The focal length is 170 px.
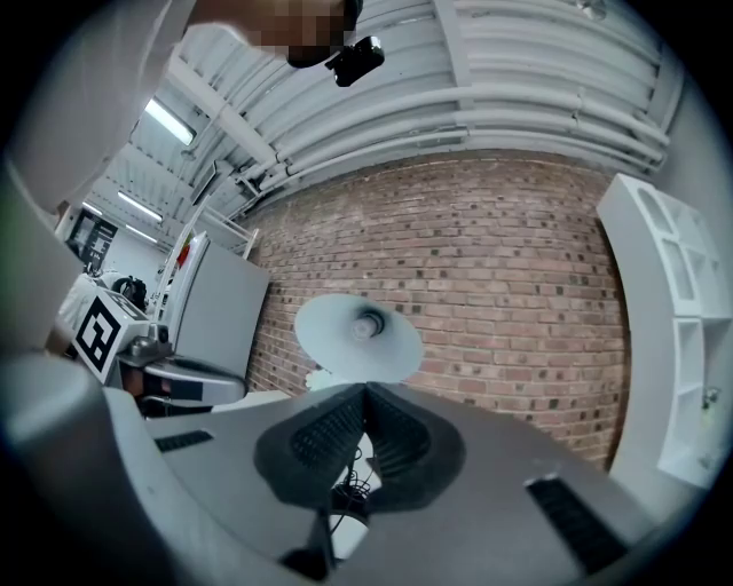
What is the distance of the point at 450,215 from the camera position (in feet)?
2.819

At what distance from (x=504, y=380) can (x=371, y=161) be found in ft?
5.830

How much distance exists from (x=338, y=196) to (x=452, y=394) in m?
1.522

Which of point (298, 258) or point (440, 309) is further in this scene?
point (298, 258)

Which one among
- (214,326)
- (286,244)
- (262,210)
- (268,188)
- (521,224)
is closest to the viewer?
(521,224)

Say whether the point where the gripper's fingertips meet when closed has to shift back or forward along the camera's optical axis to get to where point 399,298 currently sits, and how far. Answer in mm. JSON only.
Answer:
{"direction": "forward", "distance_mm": 718}

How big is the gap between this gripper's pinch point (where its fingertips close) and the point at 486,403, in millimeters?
731

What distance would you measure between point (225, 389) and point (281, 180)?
2.000m

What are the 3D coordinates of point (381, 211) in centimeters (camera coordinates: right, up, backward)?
(8.9, 53.3, -106.1)

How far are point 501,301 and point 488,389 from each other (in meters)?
0.365

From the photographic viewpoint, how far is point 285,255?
132.3 centimetres

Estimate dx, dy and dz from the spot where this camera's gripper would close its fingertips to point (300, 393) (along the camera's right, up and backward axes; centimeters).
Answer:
(-37.3, -51.0, -75.4)

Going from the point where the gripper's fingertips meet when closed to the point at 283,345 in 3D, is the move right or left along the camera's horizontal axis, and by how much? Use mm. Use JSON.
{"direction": "left", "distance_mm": 536}

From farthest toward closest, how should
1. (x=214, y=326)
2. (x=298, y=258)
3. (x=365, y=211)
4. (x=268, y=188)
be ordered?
(x=268, y=188), (x=298, y=258), (x=365, y=211), (x=214, y=326)

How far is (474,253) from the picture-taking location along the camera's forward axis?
0.745 metres

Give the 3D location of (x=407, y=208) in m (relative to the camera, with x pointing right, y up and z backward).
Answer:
(0.239, 0.518, -0.990)

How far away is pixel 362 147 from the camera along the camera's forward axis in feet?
3.743

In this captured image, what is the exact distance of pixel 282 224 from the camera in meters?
1.541

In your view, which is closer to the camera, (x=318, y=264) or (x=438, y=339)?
(x=438, y=339)

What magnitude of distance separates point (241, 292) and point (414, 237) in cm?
112.5

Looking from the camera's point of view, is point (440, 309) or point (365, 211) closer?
point (440, 309)

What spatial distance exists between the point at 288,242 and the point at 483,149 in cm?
174.5

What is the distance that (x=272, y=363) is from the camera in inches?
40.07

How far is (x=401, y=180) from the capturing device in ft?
3.615

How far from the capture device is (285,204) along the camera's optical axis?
66.76 inches

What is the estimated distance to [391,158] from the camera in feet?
4.109

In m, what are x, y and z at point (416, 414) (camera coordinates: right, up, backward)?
(0.020, -0.051, -0.062)
